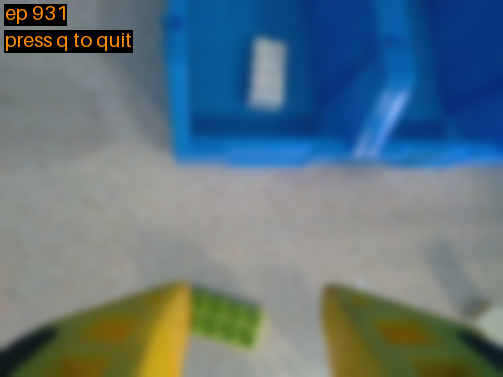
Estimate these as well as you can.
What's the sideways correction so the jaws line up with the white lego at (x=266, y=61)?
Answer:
Approximately 9 mm to the right.
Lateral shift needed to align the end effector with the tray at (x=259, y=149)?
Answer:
My estimate is 2 mm to the right.
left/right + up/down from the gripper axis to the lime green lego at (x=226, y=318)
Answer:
Approximately 24 mm to the left and 136 mm down.
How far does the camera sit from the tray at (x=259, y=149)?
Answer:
It's 237 mm away.
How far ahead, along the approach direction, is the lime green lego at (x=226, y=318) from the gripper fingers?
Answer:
I'd say 106 mm.
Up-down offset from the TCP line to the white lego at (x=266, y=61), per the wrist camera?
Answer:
About 48 mm up.
